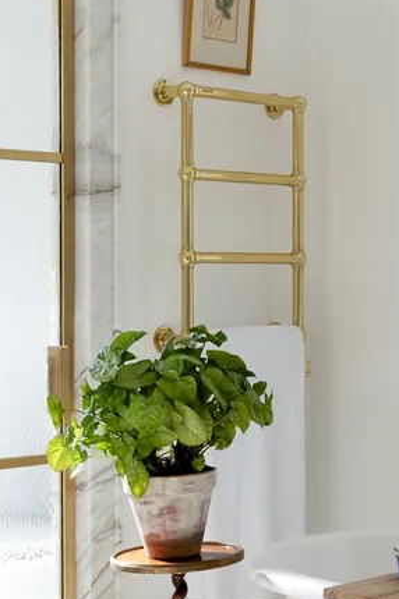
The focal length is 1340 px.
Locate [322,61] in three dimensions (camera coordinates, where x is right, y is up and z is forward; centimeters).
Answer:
(37, 72, 404)

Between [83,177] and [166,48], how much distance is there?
482 millimetres

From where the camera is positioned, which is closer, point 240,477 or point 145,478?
point 145,478

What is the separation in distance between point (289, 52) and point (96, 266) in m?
1.01

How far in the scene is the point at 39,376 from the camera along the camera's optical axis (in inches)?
136

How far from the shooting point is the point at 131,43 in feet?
11.9

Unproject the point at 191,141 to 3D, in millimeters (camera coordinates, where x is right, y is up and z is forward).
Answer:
(-20, 437, 3712)

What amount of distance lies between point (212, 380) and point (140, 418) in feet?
0.60

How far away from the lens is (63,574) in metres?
3.52

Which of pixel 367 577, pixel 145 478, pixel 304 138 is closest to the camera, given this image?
pixel 145 478

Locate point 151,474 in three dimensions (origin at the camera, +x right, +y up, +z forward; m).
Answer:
(-0.10, -0.38, 2.88)

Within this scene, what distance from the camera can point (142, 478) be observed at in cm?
282

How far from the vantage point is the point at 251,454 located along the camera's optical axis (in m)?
3.72

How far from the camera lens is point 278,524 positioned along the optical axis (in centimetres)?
378

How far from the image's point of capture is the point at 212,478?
2.96 m

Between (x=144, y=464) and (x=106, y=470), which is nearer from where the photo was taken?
(x=144, y=464)

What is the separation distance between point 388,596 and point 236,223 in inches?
58.1

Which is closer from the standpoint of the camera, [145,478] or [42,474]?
[145,478]

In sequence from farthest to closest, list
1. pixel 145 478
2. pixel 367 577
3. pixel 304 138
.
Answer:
1. pixel 304 138
2. pixel 367 577
3. pixel 145 478

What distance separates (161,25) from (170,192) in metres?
0.46

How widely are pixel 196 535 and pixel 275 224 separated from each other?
134 centimetres

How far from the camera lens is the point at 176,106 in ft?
12.2

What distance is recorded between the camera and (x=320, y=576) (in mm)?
3270
